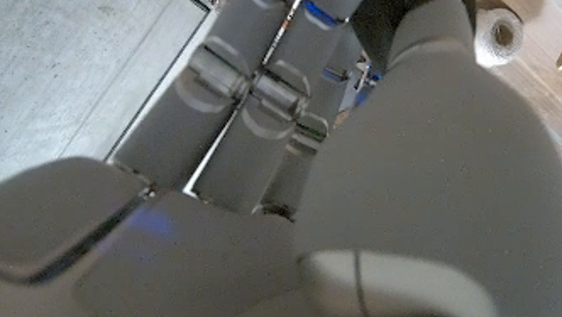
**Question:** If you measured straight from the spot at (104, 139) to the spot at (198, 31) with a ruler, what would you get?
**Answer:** 77.5 centimetres

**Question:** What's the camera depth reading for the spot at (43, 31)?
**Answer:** 94.5 centimetres

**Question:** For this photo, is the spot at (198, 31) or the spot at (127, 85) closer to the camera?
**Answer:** the spot at (127, 85)

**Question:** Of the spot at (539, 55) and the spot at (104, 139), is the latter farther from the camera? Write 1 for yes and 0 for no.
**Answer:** 1

